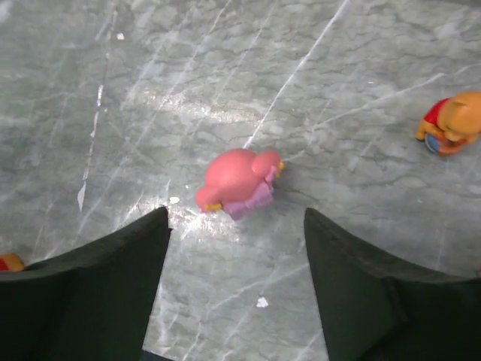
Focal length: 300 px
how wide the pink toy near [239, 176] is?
4.2 cm.

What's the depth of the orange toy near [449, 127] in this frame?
16.4 cm.

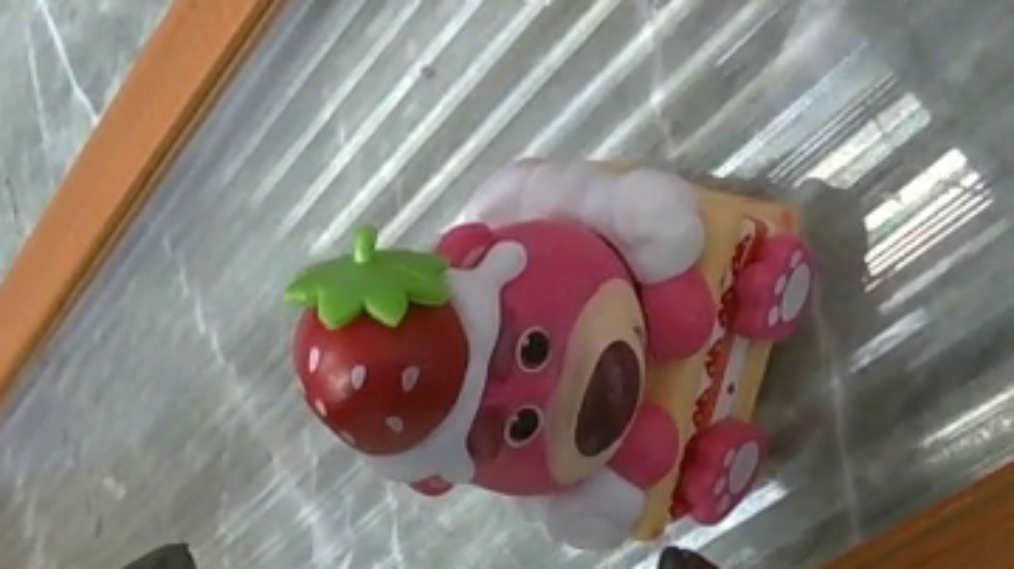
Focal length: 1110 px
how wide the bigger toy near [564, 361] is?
4.4 cm.

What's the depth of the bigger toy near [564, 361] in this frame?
13.2 cm.

